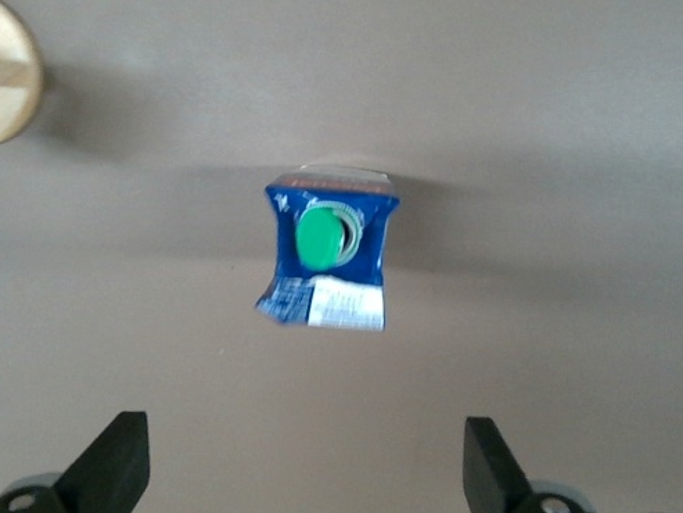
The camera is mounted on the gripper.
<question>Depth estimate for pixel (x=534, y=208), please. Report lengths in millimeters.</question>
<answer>about 459 mm</answer>
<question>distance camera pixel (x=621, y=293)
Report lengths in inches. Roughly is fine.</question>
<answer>about 19 in</answer>
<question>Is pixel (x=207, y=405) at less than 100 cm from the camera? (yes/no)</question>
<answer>yes</answer>
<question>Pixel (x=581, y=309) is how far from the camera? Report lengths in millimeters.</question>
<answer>about 477 mm</answer>
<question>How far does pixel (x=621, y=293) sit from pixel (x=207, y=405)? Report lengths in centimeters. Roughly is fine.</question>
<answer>about 39 cm</answer>
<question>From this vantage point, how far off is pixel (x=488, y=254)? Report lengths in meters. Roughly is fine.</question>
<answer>about 0.47 m</answer>
